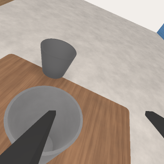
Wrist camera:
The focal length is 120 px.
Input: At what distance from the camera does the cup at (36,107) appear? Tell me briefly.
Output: The depth at the cup at (36,107) is 17.8cm.
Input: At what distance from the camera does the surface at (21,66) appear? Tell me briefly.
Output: The depth at the surface at (21,66) is 32.5cm.
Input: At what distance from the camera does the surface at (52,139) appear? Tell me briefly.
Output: The depth at the surface at (52,139) is 21.8cm.
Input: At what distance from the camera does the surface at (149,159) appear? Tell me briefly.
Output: The depth at the surface at (149,159) is 27.0cm.
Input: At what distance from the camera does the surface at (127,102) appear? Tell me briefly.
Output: The depth at the surface at (127,102) is 37.6cm.
